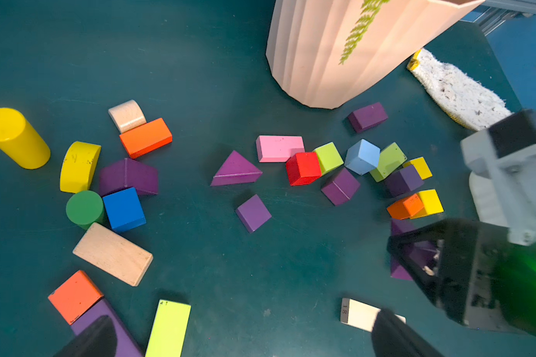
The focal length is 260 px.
Query: Hooking the cube located at (x=361, y=157) and towing it leftward across the picture would take it which way, toward the centre or away from the centre? Answer in JSON.
Result: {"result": "toward the centre"}
Query: With y measured upward from the image's bottom edge, which of the cube located at (x=361, y=157) or the flowerpot comes first when sorting by y descending? Answer in JSON.
Result: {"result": "the flowerpot"}
